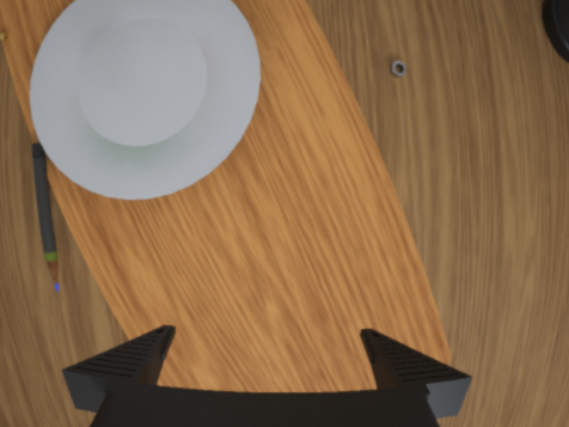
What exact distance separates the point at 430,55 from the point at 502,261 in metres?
0.215

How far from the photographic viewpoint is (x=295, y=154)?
0.940ft

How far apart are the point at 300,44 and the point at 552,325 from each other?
42.7cm

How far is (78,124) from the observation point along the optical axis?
0.251 metres

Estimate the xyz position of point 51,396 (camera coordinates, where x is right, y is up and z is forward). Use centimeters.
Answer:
(-22.3, -18.0, 27.6)

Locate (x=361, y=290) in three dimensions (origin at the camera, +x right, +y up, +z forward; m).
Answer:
(0.066, -0.065, 0.306)

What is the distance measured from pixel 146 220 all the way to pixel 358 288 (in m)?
0.183

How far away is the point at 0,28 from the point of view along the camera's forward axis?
234 millimetres

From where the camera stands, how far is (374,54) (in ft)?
0.951

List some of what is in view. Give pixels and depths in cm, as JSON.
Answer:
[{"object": "marker", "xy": [44, 209], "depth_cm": 25.0}, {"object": "nut", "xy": [401, 67], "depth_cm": 29.2}, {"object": "plate", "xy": [145, 84], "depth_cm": 25.9}]

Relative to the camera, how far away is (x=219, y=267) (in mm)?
286

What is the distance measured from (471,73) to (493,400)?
1.195 feet

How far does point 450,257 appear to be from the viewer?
12.57 inches

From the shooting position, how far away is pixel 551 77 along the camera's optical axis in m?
0.323

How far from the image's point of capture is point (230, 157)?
0.915 feet
